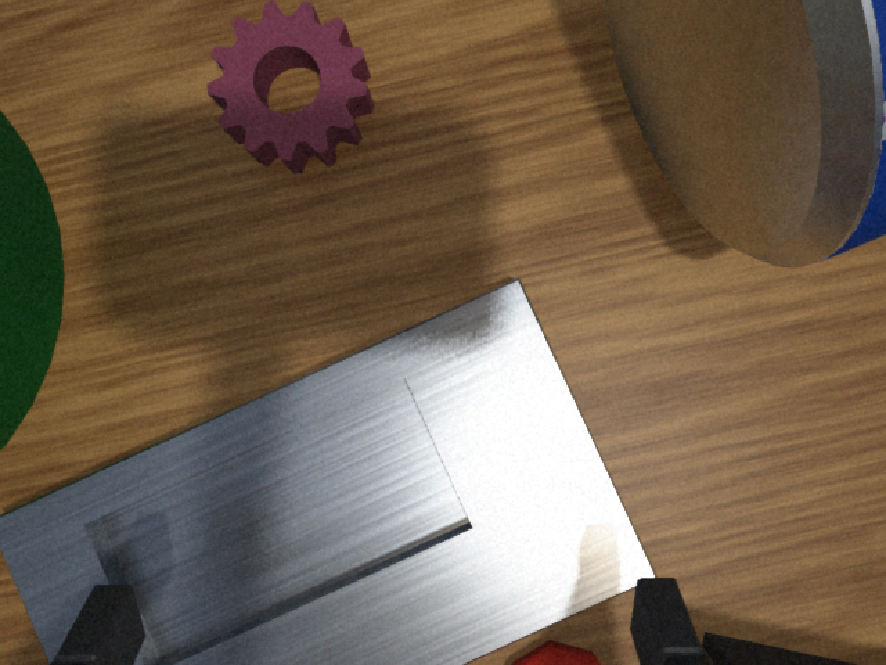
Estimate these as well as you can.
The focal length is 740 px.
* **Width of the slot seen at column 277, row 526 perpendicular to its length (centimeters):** 3.2
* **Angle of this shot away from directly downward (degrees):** 2
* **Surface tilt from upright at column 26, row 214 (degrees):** 0
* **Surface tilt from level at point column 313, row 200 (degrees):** 0
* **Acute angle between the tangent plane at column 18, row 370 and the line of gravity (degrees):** 0
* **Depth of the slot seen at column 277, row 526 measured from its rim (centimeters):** 0.7
